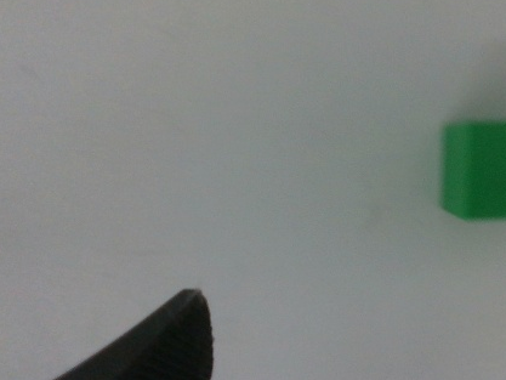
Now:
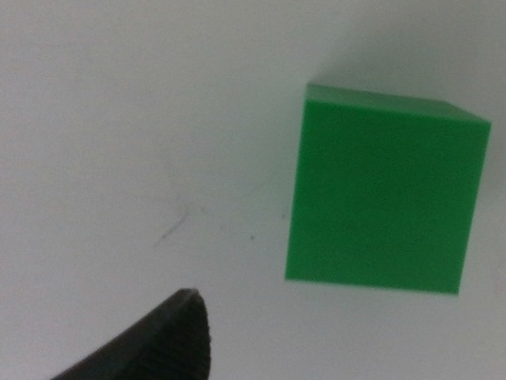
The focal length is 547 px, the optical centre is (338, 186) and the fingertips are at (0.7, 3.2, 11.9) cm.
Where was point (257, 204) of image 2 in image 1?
[419, 199]
